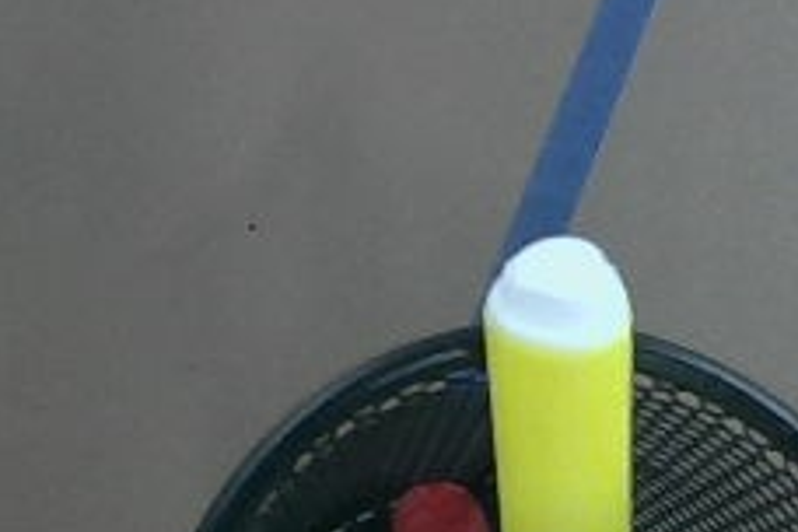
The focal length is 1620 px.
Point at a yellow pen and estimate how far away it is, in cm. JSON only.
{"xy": [558, 313], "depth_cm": 17.0}
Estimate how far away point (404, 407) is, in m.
0.201
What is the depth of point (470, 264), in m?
0.295
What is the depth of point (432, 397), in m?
0.202
